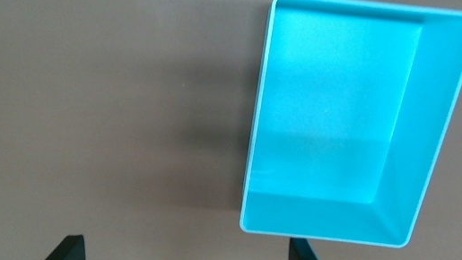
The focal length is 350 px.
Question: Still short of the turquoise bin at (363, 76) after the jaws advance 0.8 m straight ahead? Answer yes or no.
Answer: No

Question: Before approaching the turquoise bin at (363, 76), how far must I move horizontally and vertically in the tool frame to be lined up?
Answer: Right: 23.9 cm, up: 8.4 cm

